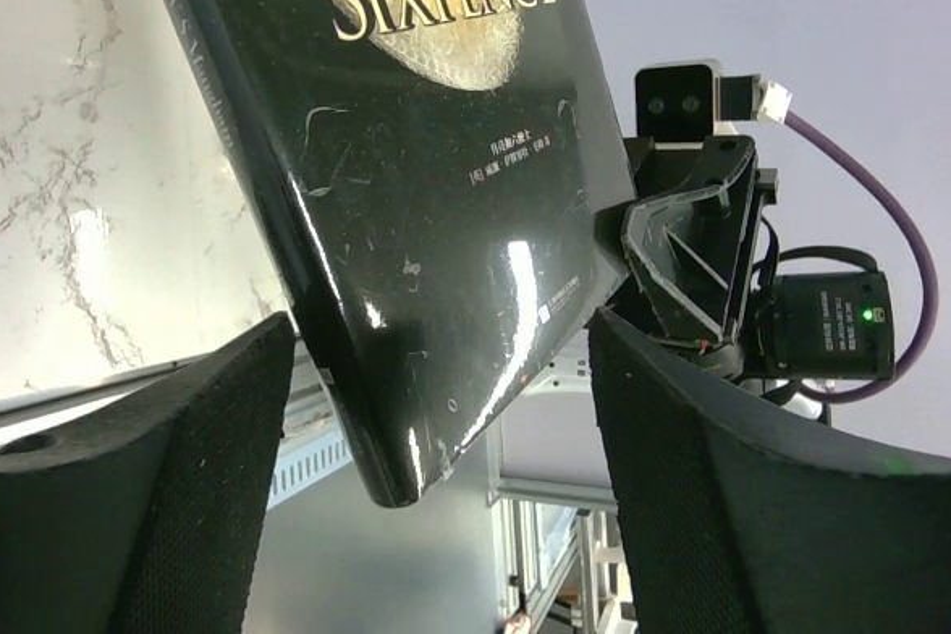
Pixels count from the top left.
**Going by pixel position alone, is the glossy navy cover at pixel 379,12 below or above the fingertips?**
Above

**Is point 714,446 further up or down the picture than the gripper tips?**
Down

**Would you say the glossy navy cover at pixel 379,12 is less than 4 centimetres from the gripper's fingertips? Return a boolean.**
False

